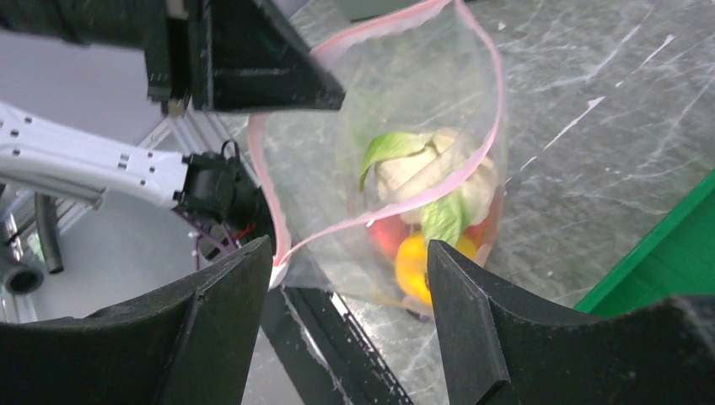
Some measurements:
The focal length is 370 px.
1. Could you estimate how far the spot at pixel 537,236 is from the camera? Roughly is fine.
around 17in
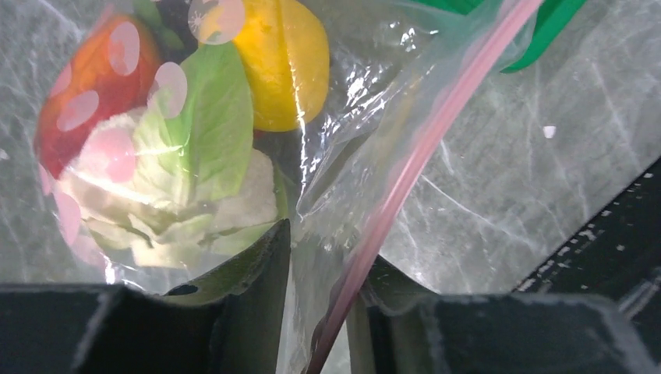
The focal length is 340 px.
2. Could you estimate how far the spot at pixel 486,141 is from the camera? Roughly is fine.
around 11in
